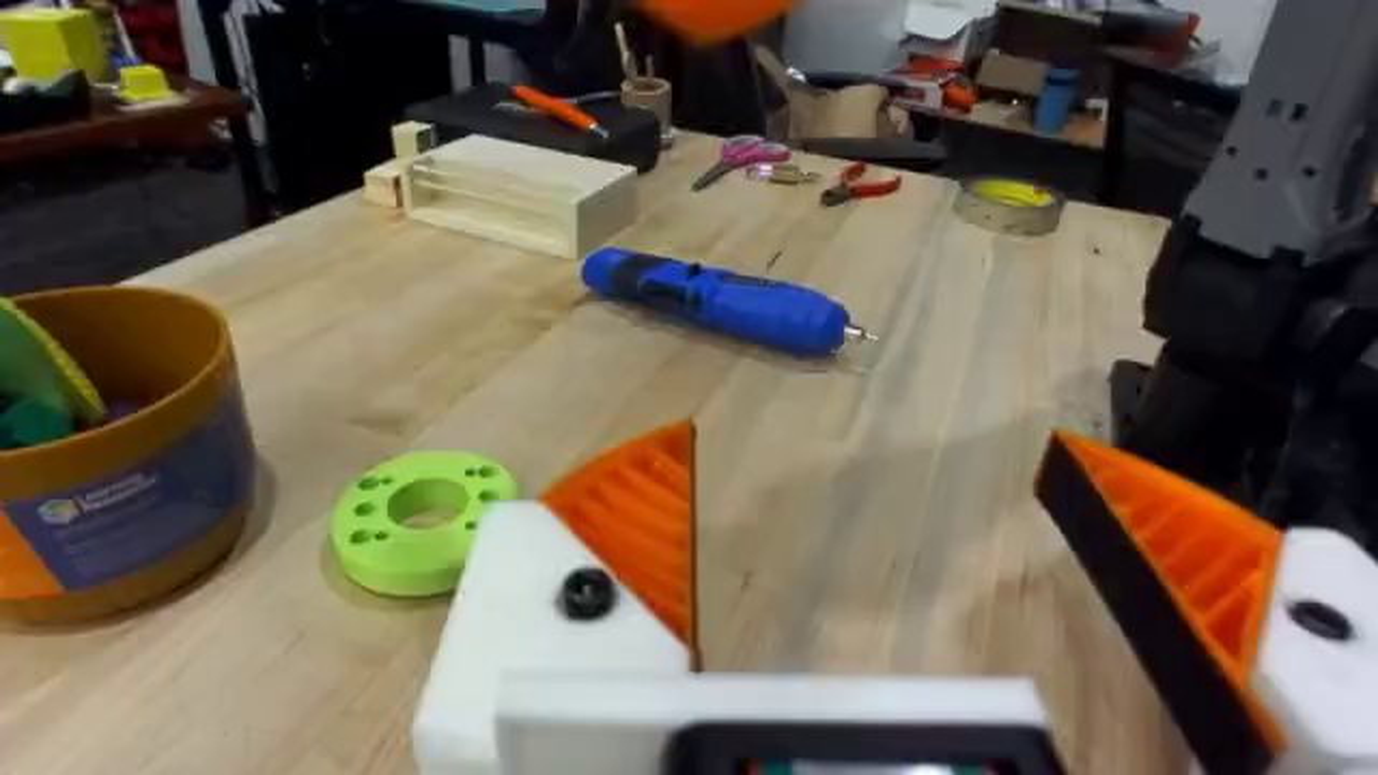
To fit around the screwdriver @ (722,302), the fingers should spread 5 cm.
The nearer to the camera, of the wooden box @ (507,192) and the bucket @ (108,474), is the bucket.
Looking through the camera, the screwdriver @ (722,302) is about 55 cm away.
